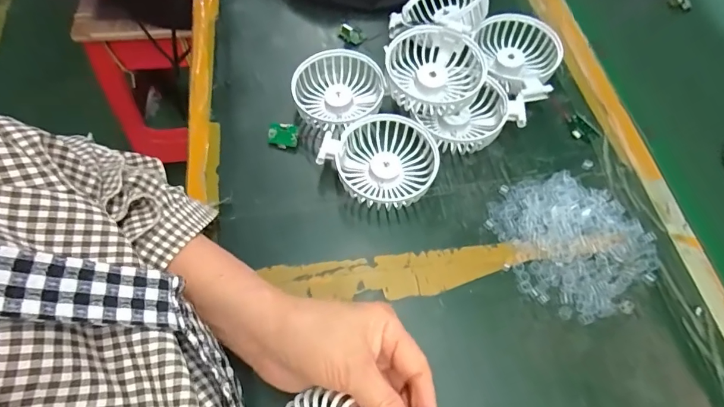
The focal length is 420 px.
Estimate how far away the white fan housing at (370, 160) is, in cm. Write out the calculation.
Opposite edges: (315, 160), (439, 160)
Actual size ≈ 11.4 cm
Size in pixels = 439 - 315 = 124 px
Depth = focal length · actual size / size in pixels = 420 · 11.4 / 124 = 38.6 cm
